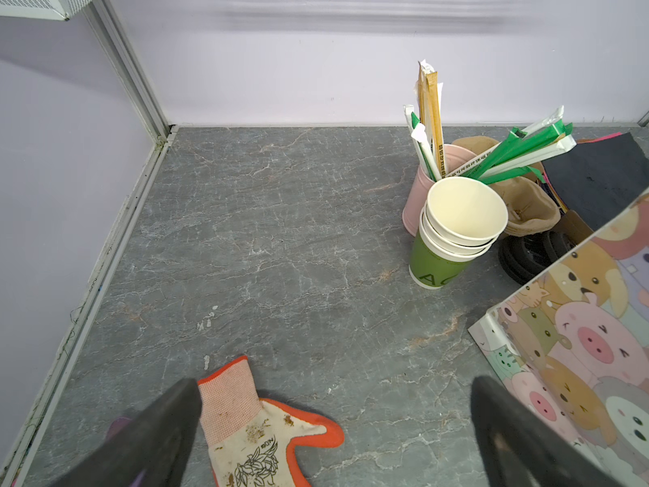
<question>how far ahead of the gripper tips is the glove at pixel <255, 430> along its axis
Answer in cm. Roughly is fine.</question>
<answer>The glove at pixel <255, 430>: 11 cm.</answer>
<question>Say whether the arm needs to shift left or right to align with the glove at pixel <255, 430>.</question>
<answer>Left, that's it.</answer>
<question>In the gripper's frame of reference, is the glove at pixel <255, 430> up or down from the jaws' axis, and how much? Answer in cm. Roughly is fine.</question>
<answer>The gripper should go 22 cm down.</answer>
